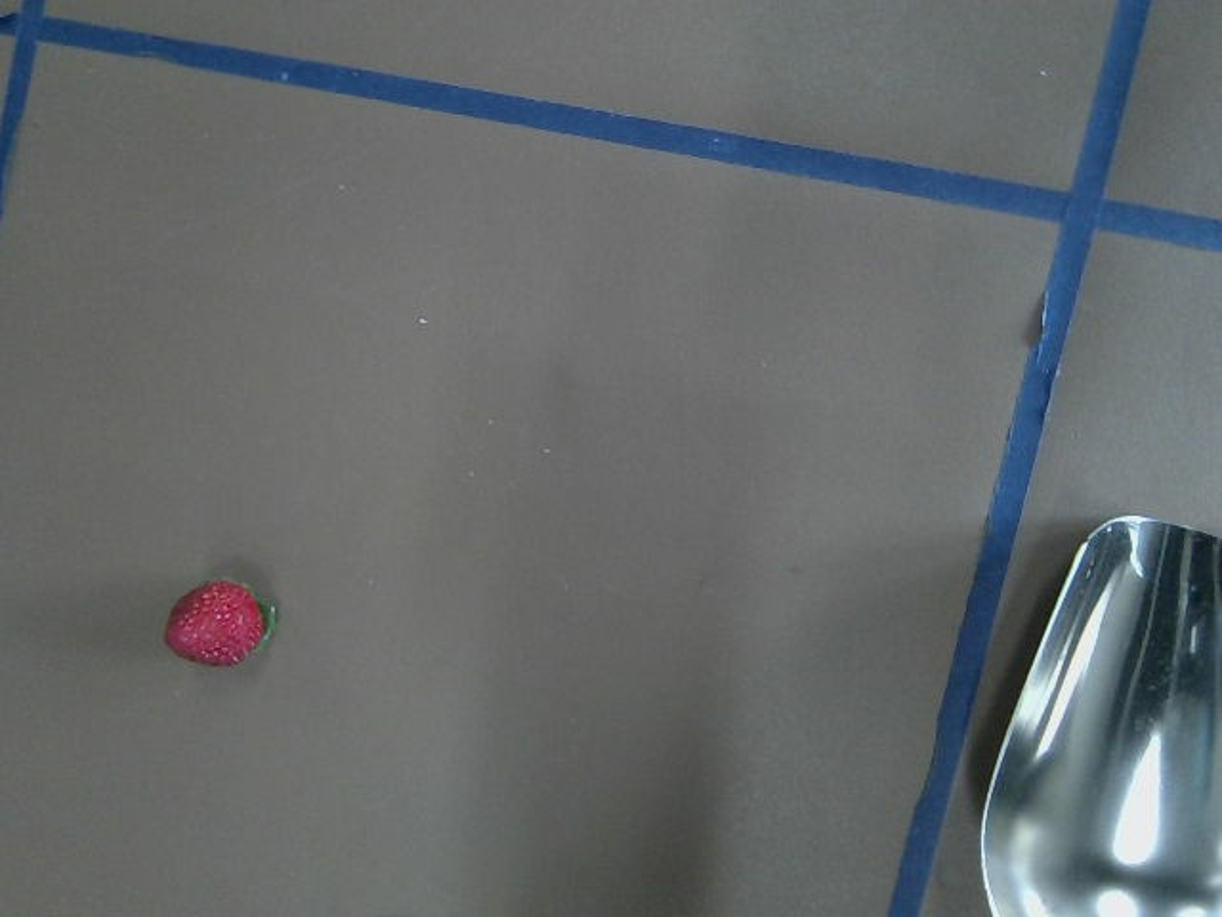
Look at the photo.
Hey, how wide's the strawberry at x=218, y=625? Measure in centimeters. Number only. 3.2
